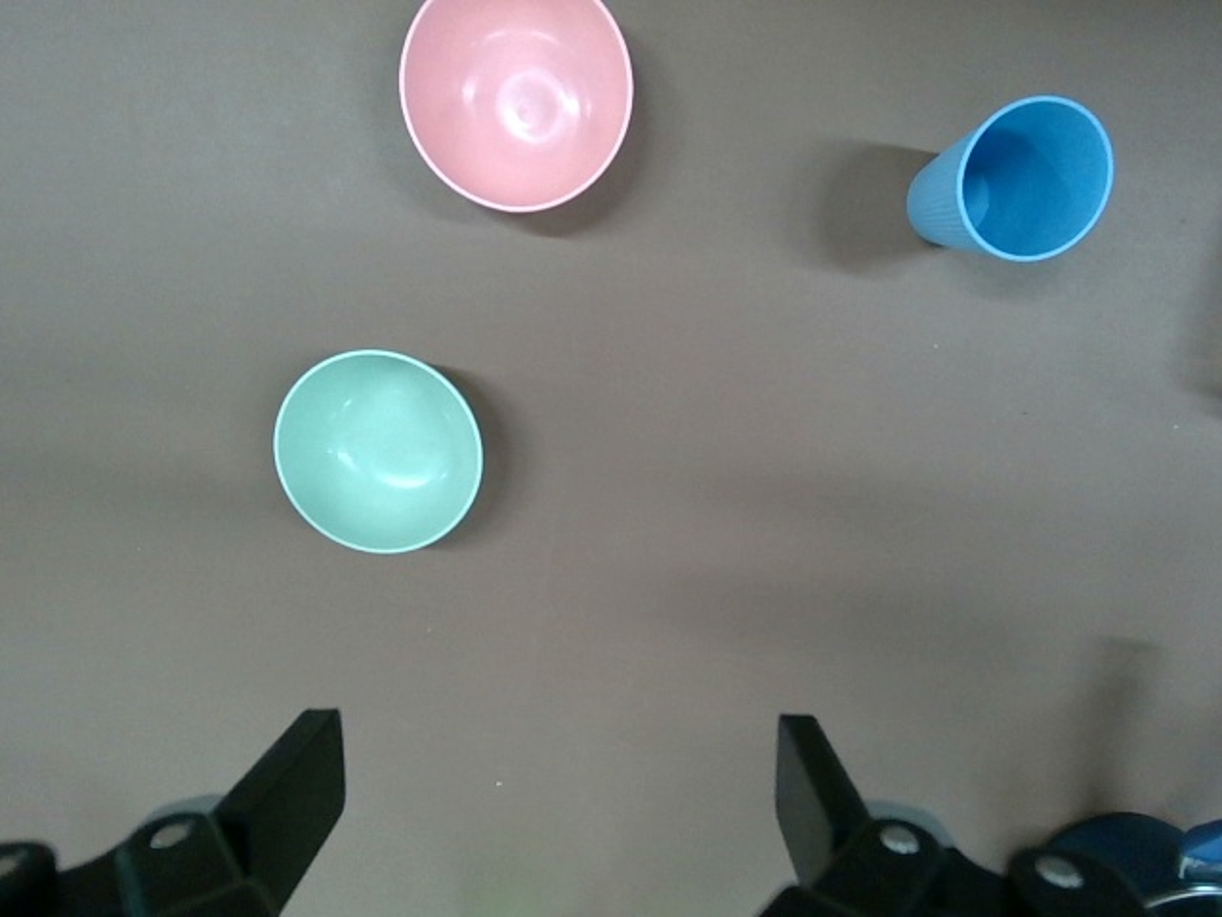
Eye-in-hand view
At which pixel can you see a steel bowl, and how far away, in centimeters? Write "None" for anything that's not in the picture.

None

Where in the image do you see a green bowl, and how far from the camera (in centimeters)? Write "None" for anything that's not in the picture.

[377, 451], 52.8 cm

